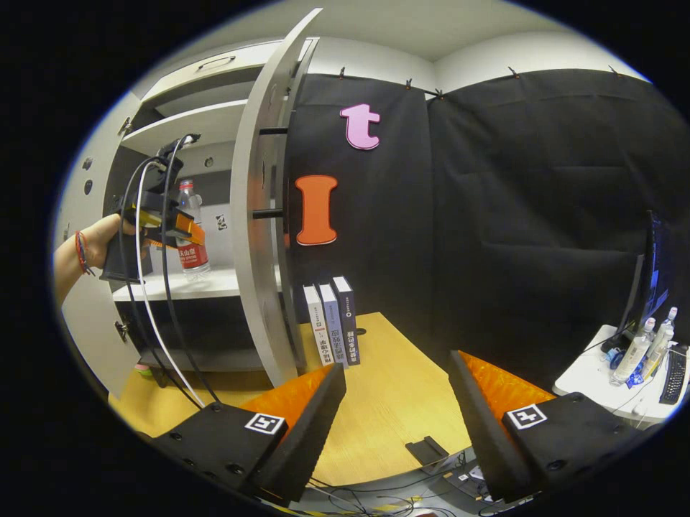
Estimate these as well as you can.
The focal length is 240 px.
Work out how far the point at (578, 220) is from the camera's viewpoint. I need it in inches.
About 17.3 inches.
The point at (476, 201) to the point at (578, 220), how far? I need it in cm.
Best guess: 45.1 centimeters.
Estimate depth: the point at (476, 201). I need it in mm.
Its depth is about 817 millimeters.
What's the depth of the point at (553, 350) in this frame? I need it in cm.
52.2 centimeters from the camera.
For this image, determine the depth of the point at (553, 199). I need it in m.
That's 0.517 meters.
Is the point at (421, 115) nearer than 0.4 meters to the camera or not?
No.
